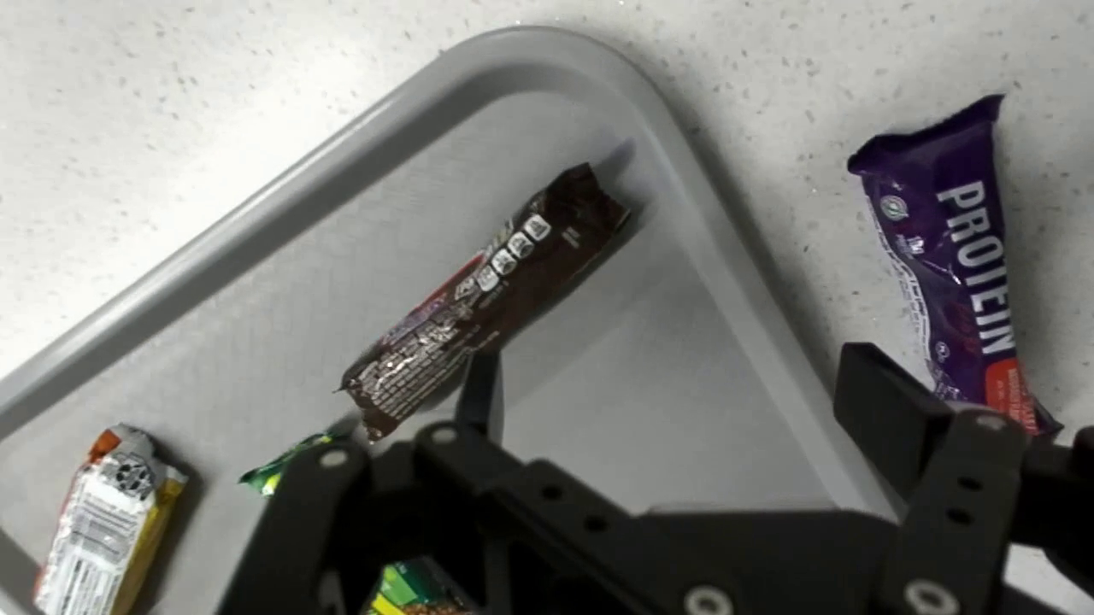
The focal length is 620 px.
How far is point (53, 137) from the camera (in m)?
0.25
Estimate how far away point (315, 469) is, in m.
0.10
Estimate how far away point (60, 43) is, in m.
0.24
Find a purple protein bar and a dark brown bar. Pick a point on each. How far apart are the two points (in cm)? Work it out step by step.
Purple protein bar: pixel (962, 256), depth ≈ 20.8 cm
Dark brown bar: pixel (505, 289), depth ≈ 22.0 cm
Offset in the image plane ≈ 15.3 cm
Depth offset = 22.0 − 20.8 = 1.2 cm
Straight-line distance = √(offset in the image plane² + depth offset²) = √(15.3² + 1.2²) = 15.3 cm
